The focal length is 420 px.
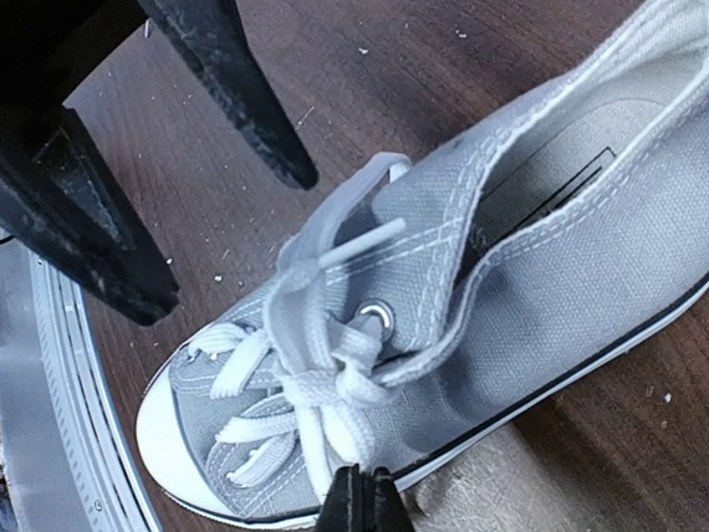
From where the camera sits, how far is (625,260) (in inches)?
3.21

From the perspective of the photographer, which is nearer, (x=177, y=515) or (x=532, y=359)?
(x=532, y=359)

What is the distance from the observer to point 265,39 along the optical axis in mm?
218

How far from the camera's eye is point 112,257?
2.81 inches

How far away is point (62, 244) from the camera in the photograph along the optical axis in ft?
0.202

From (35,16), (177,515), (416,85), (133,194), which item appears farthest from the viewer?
(133,194)

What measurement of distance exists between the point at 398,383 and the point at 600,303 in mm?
50

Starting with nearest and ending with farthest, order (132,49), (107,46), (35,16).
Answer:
1. (35,16)
2. (107,46)
3. (132,49)

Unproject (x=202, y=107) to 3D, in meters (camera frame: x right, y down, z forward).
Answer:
(-0.097, -0.100, 0.243)

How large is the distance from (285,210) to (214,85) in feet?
0.427

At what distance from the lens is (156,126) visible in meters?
0.276

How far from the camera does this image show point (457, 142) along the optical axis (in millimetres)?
86

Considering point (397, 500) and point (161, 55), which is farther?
point (161, 55)

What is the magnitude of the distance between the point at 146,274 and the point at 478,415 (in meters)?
0.087

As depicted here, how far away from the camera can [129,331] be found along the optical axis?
25.9 centimetres

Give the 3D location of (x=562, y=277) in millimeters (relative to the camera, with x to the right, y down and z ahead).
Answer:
(48, 3, 89)

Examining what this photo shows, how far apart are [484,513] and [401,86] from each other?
16.6 centimetres

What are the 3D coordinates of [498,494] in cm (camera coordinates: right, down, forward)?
(4.8, 7.7, 12.2)

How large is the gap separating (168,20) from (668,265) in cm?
10.9

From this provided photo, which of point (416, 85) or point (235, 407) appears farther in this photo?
point (416, 85)

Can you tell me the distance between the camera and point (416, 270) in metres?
0.085

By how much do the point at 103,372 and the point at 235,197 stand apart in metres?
0.190

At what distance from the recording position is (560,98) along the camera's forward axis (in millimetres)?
68
